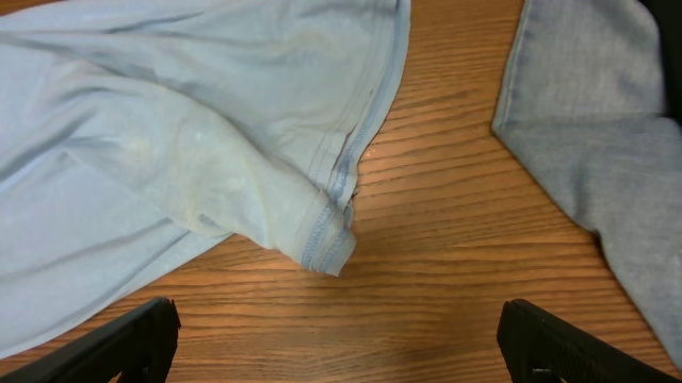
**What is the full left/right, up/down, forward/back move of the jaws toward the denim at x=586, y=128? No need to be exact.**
Right: 18 centimetres, up: 1 centimetre, forward: 17 centimetres

